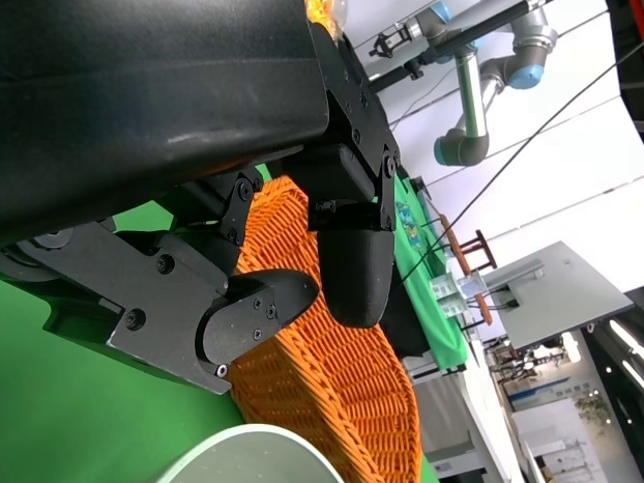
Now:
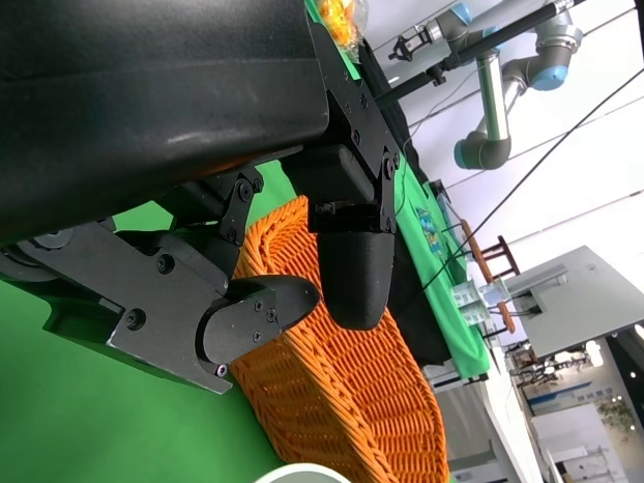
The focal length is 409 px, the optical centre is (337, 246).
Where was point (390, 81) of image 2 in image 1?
[371, 77]
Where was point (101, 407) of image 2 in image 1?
[69, 377]
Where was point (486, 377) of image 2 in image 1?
[464, 368]
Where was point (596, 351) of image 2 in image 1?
[574, 347]
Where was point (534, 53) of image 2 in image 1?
[511, 52]
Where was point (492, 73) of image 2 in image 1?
[470, 70]
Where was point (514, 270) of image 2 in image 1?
[491, 263]
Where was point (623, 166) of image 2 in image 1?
[597, 164]
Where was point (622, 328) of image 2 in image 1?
[596, 319]
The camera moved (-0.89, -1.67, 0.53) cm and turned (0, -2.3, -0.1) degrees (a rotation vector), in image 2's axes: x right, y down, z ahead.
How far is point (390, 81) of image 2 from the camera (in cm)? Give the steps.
In image 1: (371, 77)
Lens distortion: small
With the camera's turn undone = (371, 77) rotated by (0, 2.3, 0.1) degrees = (388, 76)
Shift in y = 76 - 81 = -5 px, too small to triangulate
Depth ≈ 153.8 cm
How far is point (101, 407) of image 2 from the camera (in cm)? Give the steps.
In image 1: (69, 377)
Lens distortion: small
With the camera's turn undone = (69, 377) rotated by (0, 2.3, 0.1) degrees = (92, 373)
Shift in y = 373 - 407 = -34 px
Pixels from centre = 373 - 246 = 127 px
Depth = (focal length · move down - pixels from centre · move ahead) / shift = (409 · (-1.67) - 127 · 0.53) / (-34) = (-683.03 - 67.31) / (-34) = -750.34 / (-34) = 22.1 cm
